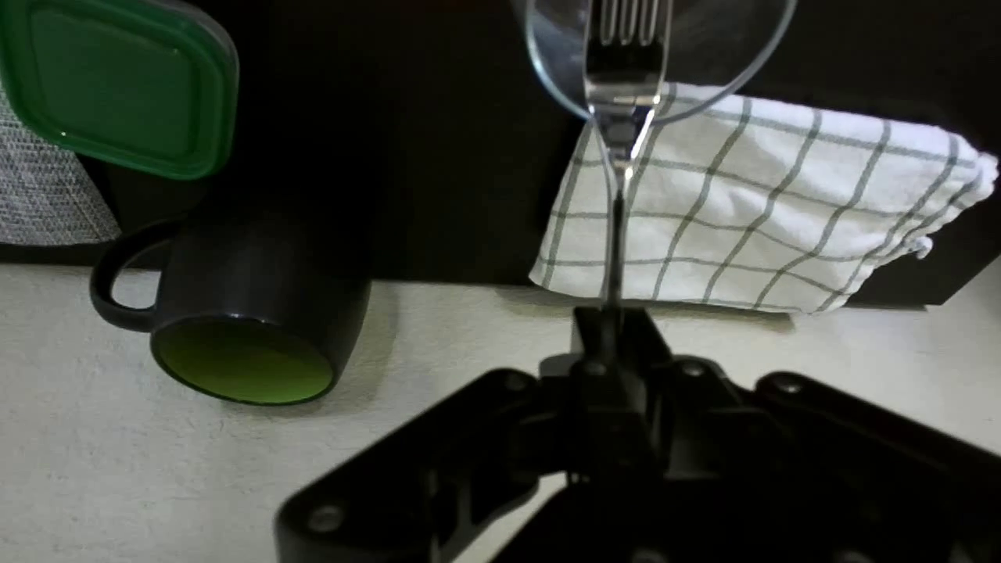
Operator: Raising the minimum range of a depth filter until one of the fork at column 627, row 32 or the dark mug at column 255, row 313 is dropped, which goes first?
Robot: The fork.
Operator: In standard image coordinates, where y grows downward, which of the dark mug at column 255, row 313 or the fork at column 627, row 32 has the larger y value?
Robot: The dark mug.
Operator: From the camera's view, to catch the dark mug at column 255, row 313 before it topples sideways into the fork at column 627, row 32, put the support on its left or right side?
Robot: Right.
Operator: If I flick the dark mug at column 255, row 313 sideways toward whichever left-or-right border of the image is closest, does it go left or right?
Robot: Left.
